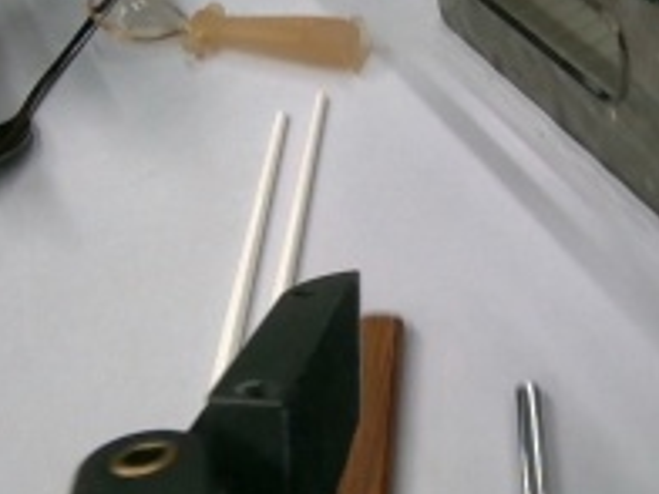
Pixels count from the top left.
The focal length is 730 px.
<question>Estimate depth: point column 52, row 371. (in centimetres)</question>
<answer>Around 24.9 cm</answer>
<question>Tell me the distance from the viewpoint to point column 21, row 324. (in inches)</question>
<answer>Around 10.4 in</answer>
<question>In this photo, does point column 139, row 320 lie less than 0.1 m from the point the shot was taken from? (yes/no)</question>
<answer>No</answer>
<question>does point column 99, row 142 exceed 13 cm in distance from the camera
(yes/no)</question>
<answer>Yes</answer>
